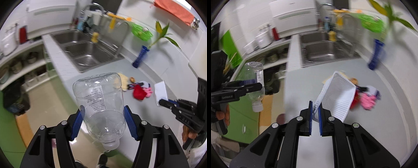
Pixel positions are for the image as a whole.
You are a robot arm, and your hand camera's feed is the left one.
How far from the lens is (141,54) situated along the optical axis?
47.5 centimetres

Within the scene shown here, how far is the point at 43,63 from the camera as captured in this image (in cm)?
83.0

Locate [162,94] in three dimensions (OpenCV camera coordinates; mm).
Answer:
(161, 20, 179)

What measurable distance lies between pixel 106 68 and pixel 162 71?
0.419 metres

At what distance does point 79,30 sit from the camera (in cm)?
78.3

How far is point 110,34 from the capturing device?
635 millimetres

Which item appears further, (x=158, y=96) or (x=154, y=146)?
(x=154, y=146)

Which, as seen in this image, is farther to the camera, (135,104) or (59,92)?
(59,92)

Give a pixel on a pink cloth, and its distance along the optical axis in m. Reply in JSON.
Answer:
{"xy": [148, 91], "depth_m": 0.393}

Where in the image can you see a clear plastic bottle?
[101,103]

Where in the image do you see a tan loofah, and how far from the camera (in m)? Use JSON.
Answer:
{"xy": [123, 80], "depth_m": 0.386}

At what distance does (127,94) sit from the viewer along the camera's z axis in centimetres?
37.0

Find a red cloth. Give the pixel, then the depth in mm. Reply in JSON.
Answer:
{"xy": [139, 92], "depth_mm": 346}

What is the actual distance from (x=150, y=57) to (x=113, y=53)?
0.969 ft

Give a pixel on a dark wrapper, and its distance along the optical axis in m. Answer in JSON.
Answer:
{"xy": [133, 85], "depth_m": 0.390}

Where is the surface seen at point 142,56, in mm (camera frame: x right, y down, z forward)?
(265, -218, 480)

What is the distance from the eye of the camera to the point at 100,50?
60.0cm

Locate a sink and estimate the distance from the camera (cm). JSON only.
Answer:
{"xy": [83, 53], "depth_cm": 66.5}

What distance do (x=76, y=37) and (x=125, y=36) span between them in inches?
25.87

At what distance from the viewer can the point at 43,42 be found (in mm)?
475

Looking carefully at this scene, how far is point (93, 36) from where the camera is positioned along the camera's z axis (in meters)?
0.540

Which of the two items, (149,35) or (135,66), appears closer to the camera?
(149,35)

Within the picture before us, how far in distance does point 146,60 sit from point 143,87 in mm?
269
